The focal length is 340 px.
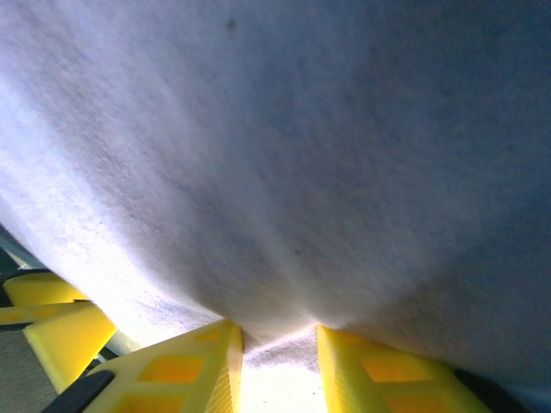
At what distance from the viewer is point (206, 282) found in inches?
3.70

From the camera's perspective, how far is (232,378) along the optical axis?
0.07 m

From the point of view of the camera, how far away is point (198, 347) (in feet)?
0.24

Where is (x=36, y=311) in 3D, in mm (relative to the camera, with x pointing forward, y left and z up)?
(151, 109, -46)

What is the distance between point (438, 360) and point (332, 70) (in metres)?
0.06

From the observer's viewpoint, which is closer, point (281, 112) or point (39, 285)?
point (281, 112)

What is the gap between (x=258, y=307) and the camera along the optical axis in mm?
92

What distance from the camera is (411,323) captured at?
0.07 m

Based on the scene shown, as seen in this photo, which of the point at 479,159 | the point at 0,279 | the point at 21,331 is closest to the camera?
the point at 479,159

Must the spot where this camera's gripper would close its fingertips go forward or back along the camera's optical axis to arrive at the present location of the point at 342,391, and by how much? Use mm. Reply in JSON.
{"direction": "back", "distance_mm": 28}

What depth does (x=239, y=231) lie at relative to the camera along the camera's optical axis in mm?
80

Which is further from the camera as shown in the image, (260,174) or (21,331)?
(21,331)

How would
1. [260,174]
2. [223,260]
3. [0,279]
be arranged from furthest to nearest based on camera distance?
[0,279] > [223,260] > [260,174]

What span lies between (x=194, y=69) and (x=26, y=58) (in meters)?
0.05

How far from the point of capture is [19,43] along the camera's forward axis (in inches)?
3.08

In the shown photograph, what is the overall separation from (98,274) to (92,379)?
2.93 inches

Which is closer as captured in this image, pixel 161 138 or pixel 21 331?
pixel 161 138

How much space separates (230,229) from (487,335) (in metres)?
0.06

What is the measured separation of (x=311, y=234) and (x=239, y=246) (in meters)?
0.02

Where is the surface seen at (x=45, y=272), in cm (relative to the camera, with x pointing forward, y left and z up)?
(19.9, 13.8, -3.7)

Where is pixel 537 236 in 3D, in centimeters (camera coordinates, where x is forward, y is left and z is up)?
(4.6, -3.6, -0.4)

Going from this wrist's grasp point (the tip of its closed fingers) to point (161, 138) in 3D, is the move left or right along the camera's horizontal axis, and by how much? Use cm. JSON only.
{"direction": "left", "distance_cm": 2.7}

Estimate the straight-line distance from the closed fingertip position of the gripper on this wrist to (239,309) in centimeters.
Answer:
1.4

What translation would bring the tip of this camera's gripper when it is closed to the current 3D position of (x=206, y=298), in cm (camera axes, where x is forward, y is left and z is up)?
(0.5, 2.2, 0.9)

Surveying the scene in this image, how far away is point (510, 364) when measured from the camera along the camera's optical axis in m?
0.06

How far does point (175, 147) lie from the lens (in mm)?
75

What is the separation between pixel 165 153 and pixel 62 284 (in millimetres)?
163
